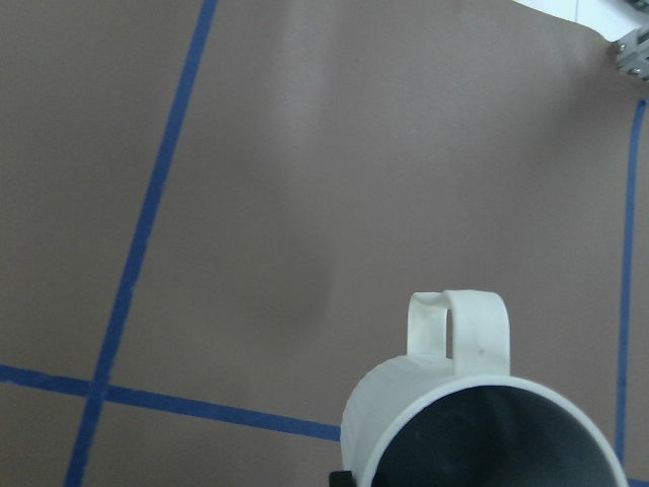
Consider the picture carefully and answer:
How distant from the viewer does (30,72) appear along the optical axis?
314mm

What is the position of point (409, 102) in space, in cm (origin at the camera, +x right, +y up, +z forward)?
(6.9, 11.8, 38.7)

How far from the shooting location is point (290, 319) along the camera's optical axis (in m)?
0.334

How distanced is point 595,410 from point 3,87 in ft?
1.645

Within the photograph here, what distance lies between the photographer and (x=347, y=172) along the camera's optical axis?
1.190 feet

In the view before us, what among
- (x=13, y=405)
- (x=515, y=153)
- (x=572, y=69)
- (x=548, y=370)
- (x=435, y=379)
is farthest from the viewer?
(x=572, y=69)

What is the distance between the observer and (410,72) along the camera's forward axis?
15.41 inches

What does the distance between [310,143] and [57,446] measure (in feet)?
0.857

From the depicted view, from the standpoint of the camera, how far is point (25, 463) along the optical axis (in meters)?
0.279

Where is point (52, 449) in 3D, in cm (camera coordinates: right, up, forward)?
(-16.5, -12.3, 28.3)

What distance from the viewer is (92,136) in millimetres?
318

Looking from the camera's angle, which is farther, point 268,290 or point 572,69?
point 572,69

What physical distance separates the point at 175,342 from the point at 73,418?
74mm

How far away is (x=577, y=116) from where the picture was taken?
0.430m

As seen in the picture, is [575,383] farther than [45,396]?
Yes

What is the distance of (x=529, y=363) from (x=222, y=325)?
0.801 ft

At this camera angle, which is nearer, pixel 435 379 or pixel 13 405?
pixel 435 379

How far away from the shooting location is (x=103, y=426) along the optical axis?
0.960 feet

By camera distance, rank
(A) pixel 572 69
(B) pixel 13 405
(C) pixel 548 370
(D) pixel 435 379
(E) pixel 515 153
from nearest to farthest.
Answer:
(D) pixel 435 379 < (B) pixel 13 405 < (C) pixel 548 370 < (E) pixel 515 153 < (A) pixel 572 69

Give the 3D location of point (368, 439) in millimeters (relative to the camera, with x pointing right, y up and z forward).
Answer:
(14, -63, 153)

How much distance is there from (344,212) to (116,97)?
0.589 ft

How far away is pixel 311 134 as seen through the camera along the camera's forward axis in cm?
36.0

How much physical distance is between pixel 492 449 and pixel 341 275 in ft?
0.575
